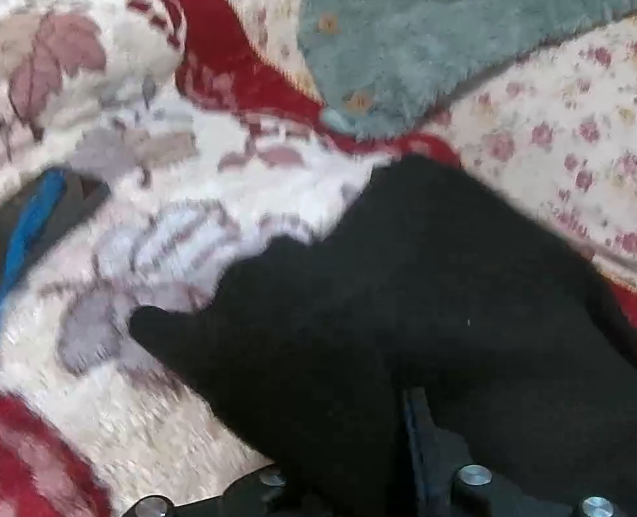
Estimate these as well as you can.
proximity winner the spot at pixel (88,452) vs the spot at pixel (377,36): spot at pixel (88,452)
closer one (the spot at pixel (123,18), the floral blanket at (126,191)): floral blanket at (126,191)
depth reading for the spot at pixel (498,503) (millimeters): 63
